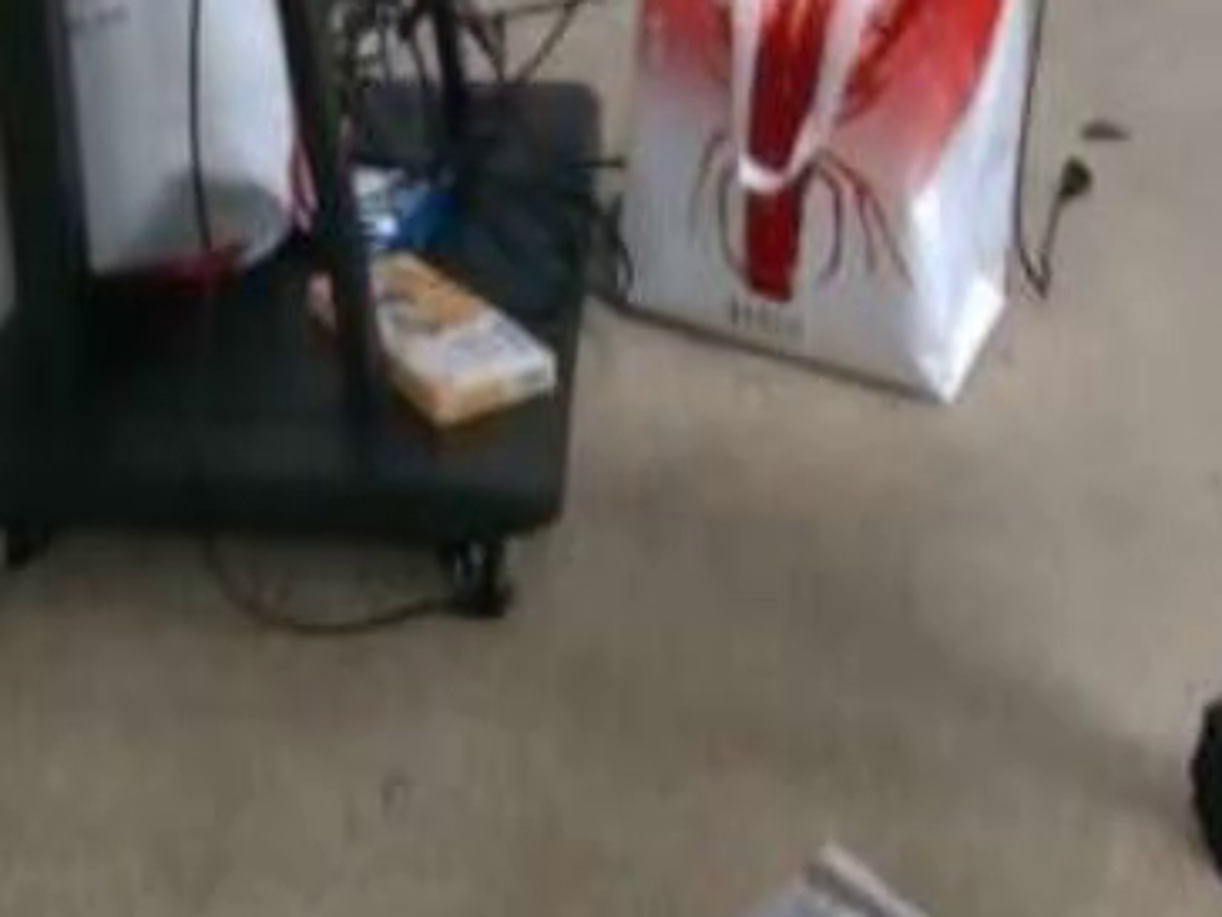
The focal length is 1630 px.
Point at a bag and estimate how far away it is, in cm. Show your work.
Position in the image: (840, 25)
Endpoints: (640, 71), (1020, 109)
Span in the image = √((1020 − 640)² + (109 − 71)²) = 382 px
Physical span ≈ 28.7 cm
Depth = focal length × physical span / span in the image = 1630 × 28.7 / 382 = 122.5 cm
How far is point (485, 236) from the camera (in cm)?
126.2
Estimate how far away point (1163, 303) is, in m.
1.382
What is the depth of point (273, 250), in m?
1.252
